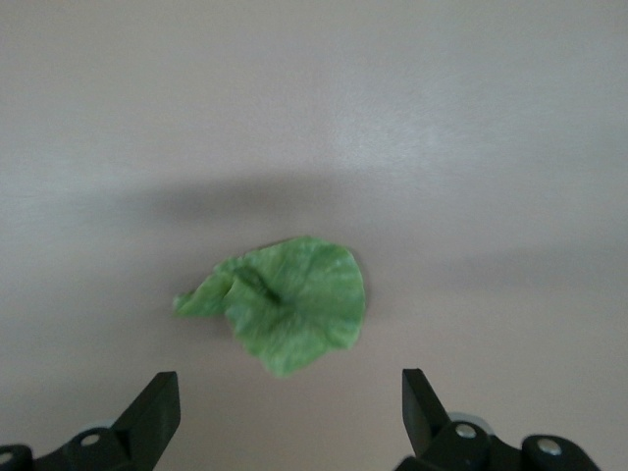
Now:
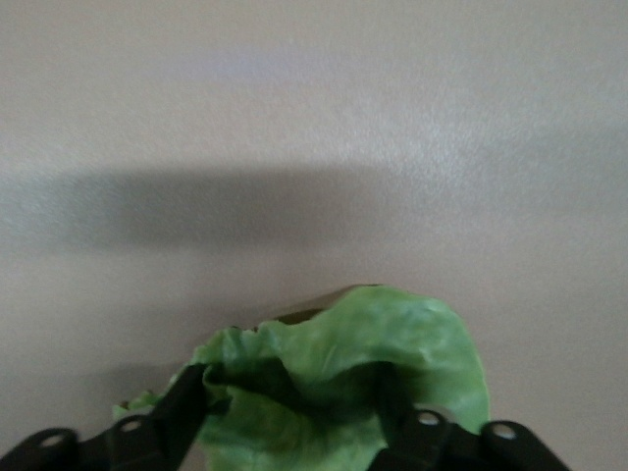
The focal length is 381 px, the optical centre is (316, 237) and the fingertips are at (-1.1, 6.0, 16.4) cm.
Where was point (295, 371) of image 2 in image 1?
[264, 272]
